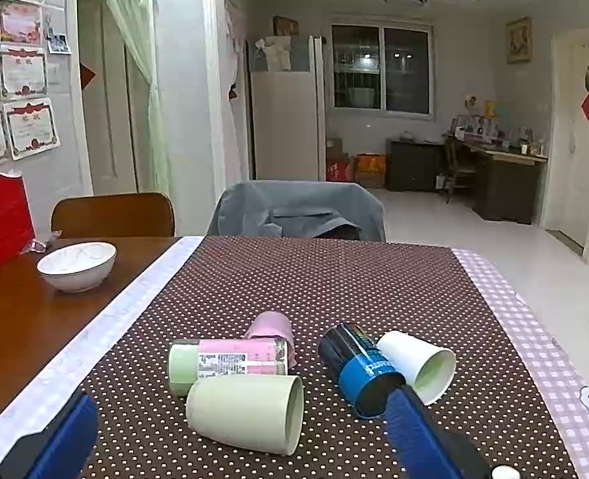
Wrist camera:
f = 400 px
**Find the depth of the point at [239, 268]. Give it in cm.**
about 78.6 centimetres

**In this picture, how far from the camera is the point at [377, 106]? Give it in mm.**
about 4983 millimetres

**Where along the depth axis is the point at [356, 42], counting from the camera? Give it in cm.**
about 472.0 centimetres

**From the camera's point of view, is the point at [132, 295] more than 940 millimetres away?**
no

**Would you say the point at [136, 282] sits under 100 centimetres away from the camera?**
yes

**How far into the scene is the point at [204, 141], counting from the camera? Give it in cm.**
about 246.5 centimetres

